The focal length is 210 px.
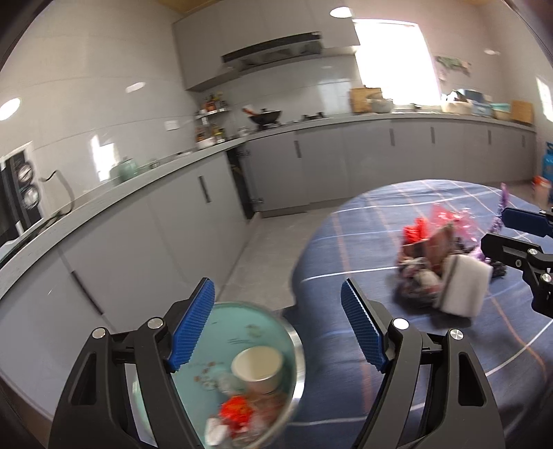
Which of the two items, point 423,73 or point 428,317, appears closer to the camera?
point 428,317

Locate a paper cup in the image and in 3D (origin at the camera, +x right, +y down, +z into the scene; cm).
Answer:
(257, 370), at (-2.7, 20.4, 25.4)

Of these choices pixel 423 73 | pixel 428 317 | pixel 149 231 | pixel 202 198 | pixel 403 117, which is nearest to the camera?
pixel 428 317

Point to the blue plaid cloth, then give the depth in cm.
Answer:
(363,241), 31.4 cm

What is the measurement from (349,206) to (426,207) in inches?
6.78

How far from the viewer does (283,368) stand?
257 millimetres

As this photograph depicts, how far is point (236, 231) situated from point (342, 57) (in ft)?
6.80

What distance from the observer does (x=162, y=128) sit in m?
1.45

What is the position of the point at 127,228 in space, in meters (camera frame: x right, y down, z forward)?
(-0.483, 0.004, 0.564)

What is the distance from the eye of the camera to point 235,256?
53.82 inches

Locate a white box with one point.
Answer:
(464, 290)

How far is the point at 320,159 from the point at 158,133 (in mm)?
1366

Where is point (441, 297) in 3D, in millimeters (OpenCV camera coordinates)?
(162, 69, 156)

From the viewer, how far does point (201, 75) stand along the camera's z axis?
1.64m

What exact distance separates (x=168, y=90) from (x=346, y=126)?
1.63 meters

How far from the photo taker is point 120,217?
53.8cm

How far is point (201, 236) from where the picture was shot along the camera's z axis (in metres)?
1.00

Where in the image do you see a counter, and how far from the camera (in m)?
(172, 165), 0.791 m

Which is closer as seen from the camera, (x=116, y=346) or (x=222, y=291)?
(x=116, y=346)

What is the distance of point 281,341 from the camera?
0.25m

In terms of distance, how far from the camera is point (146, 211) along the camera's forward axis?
0.66 meters
